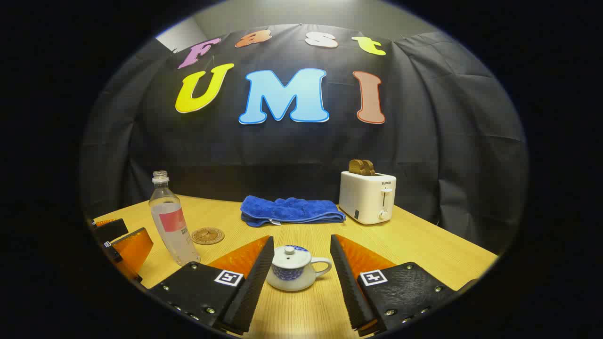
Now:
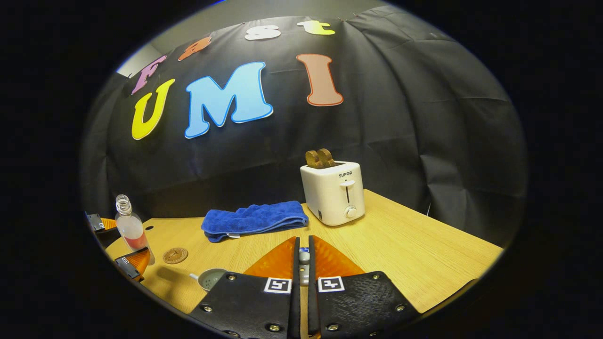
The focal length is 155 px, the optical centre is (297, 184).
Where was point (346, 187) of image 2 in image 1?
[385, 193]
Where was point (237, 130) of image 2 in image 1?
[291, 127]
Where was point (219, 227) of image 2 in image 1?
[263, 212]
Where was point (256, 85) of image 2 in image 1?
[316, 91]
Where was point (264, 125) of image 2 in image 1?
[316, 128]
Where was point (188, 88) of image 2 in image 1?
[248, 77]
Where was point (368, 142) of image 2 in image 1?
[398, 161]
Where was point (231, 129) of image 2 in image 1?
[286, 125]
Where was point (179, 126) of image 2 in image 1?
[233, 110]
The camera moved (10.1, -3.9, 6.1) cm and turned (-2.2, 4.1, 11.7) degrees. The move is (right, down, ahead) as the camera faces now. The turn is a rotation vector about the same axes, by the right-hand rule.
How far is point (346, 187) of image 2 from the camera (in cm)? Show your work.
In image 1: (385, 193)
Lens distortion: too large to triangulate
Estimated depth ≈ 33.2 cm
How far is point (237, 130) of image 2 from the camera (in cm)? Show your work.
In image 1: (291, 127)
Lens distortion: too large to triangulate
Estimated depth ≈ 49.5 cm
